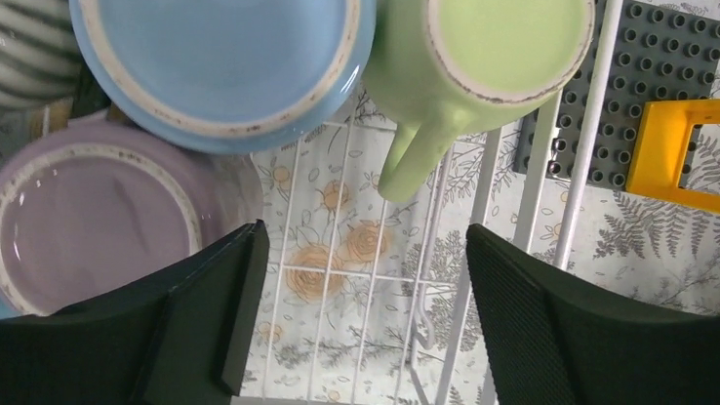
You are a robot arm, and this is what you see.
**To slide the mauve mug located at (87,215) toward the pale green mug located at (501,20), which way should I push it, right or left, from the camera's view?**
right

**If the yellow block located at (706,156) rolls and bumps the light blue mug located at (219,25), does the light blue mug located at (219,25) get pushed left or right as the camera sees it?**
left

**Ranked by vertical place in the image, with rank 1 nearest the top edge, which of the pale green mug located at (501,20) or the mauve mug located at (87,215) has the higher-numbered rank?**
the mauve mug

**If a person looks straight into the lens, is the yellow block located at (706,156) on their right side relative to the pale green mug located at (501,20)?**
no

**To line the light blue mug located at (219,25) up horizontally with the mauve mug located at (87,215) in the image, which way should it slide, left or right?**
left

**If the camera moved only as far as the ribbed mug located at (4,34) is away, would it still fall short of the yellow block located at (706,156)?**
yes

